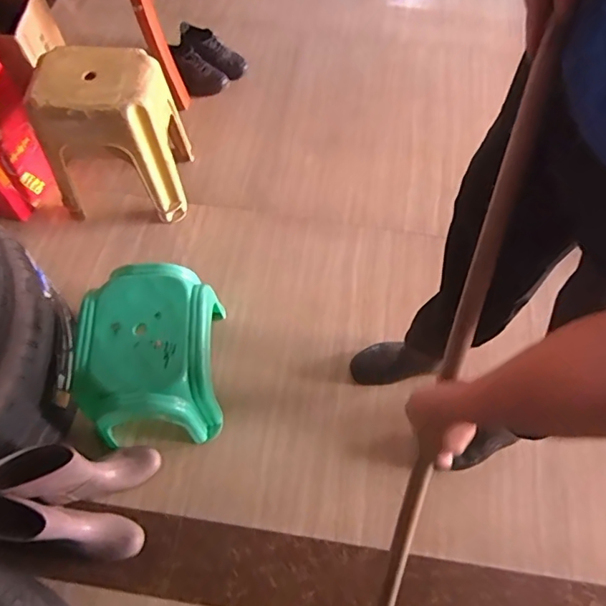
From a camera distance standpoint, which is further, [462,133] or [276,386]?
[462,133]

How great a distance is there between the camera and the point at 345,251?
1.433 metres

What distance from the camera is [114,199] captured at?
1484 millimetres

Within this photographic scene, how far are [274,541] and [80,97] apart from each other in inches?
41.31

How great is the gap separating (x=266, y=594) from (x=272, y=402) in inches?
15.77

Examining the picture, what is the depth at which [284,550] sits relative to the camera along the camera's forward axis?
1.066m

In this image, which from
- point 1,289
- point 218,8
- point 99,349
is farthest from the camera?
point 218,8

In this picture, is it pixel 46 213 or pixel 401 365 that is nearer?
pixel 401 365

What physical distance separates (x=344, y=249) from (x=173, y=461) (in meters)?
0.712

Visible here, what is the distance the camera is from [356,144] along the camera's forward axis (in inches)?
64.62

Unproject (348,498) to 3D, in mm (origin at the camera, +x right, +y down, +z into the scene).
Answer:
(100, 431, 1125)

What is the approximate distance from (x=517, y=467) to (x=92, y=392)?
969 millimetres

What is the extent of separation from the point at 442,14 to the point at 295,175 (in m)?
1.157

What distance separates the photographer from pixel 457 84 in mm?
1719

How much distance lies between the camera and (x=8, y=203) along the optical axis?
1365mm

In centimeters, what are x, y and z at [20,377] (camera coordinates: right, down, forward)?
(-52.3, 13.7, 94.3)

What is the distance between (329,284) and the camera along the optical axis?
1384 mm

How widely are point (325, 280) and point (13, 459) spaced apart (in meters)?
0.826

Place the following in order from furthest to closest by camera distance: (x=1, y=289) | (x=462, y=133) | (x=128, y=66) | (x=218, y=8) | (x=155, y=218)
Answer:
(x=218, y=8)
(x=462, y=133)
(x=155, y=218)
(x=128, y=66)
(x=1, y=289)

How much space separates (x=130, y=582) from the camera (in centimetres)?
105.1

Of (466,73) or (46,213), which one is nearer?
(46,213)

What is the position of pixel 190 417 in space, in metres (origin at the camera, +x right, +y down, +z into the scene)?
(-0.239, 0.245, 1.088)

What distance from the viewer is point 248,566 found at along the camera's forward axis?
1.049m
